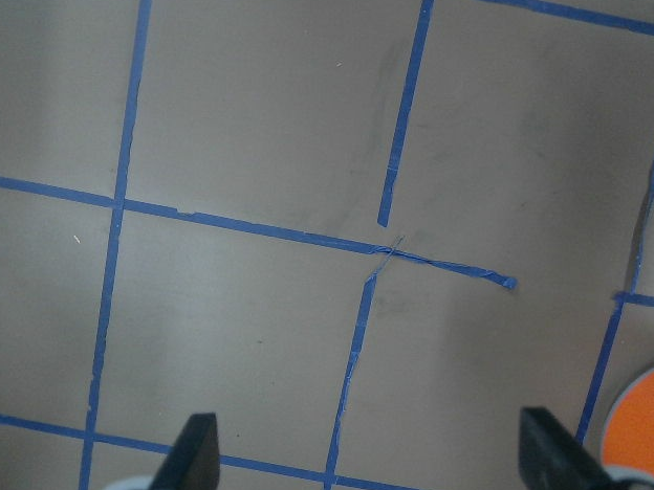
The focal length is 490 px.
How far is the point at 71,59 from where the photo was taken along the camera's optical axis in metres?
0.434

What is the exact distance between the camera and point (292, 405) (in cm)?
47.9

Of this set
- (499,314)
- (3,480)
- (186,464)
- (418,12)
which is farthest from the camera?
(3,480)

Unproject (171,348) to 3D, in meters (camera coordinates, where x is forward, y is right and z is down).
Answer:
(0.472, -0.151, 0.100)

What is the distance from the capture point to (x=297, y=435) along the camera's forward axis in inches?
19.03

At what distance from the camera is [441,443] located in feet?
1.585

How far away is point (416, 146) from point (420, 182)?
33 mm

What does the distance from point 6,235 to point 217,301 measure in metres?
0.207

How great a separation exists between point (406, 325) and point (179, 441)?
0.358 meters

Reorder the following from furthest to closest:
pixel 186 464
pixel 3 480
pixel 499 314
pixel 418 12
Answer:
pixel 3 480 → pixel 499 314 → pixel 418 12 → pixel 186 464

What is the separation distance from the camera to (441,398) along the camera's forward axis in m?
0.476

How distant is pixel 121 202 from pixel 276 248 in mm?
150

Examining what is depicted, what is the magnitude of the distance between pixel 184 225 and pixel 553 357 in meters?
0.374

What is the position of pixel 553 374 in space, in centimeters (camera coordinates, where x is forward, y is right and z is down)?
(47.1, 22.0, 12.6)

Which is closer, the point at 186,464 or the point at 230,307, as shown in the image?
the point at 186,464

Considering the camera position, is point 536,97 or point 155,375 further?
point 155,375

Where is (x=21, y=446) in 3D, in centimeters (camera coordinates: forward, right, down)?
(48.9, -30.8, 20.4)

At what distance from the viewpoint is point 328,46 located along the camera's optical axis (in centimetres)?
43.1

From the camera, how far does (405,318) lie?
1.526ft

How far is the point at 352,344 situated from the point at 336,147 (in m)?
0.188

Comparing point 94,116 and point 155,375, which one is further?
point 155,375

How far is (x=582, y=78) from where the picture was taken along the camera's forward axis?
433mm

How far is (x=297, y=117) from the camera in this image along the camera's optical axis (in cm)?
44.0
